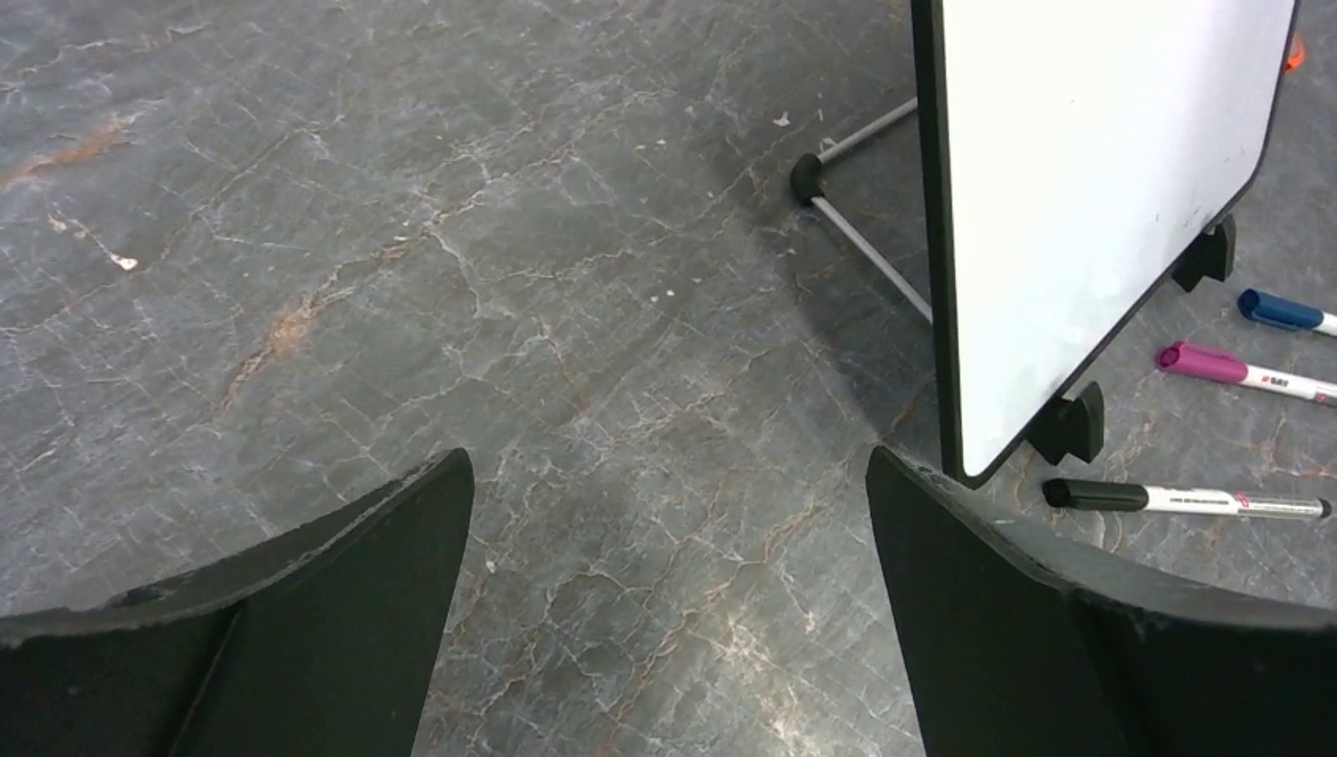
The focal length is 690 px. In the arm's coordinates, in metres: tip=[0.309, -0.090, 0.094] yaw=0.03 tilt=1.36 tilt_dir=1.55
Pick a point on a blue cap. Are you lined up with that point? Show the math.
Blue cap: at (1265, 308)
Spot straight below the gripper: (622, 553)
Offset right in the picture ≈ 0.325 m
Offset up in the picture ≈ 0.135 m
Picture right, in the arm's axes = (cos(yaw), sin(yaw)) = (cos(0.03), sin(0.03)) = (1.000, 0.030)
Picture up, in the arm's axes = (-sin(yaw), cos(yaw)) = (-0.030, 1.000)
Move = offset right × picture right + offset up × picture up = 0.325 × (1.000, 0.030) + 0.135 × (-0.030, 1.000) = (0.321, 0.145) m
Goal = tip + move = (0.309, -0.090) + (0.321, 0.145) = (0.630, 0.055) m
Distance to move = √(0.321² + 0.145²) = 0.352 m
Lined up (within 0.02 m)? 0.352 ≥ 0.02, so no
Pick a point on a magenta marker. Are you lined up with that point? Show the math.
Magenta marker: at (1186, 358)
Spot straight below the gripper: (622, 553)
Offset right in the picture ≈ 0.260 m
Offset up in the picture ≈ 0.098 m
Picture right, in the arm's axes = (cos(yaw), sin(yaw)) = (cos(0.03), sin(0.03)) = (1.000, 0.030)
Picture up, in the arm's axes = (-sin(yaw), cos(yaw)) = (-0.030, 1.000)
Move = offset right × picture right + offset up × picture up = 0.260 × (1.000, 0.030) + 0.098 × (-0.030, 1.000) = (0.257, 0.106) m
Goal = tip + move = (0.309, -0.090) + (0.257, 0.106) = (0.566, 0.016) m
Distance to move = √(0.257² + 0.106²) = 0.278 m
Lined up (within 0.02 m)? 0.278 ≥ 0.02, so no
